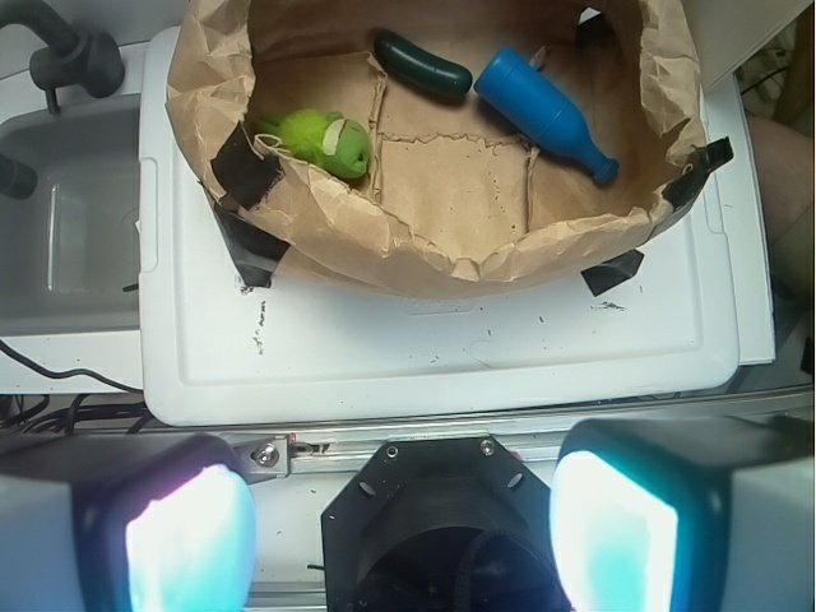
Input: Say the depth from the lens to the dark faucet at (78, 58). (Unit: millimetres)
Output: 287 millimetres
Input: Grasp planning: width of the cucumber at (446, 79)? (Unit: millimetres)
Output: 23 millimetres
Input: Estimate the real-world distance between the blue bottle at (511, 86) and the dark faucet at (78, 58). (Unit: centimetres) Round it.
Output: 32 centimetres
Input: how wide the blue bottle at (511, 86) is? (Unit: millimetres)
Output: 32 millimetres
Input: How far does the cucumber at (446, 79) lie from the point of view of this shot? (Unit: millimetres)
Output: 277 millimetres
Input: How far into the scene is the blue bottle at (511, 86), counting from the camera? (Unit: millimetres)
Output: 259 millimetres
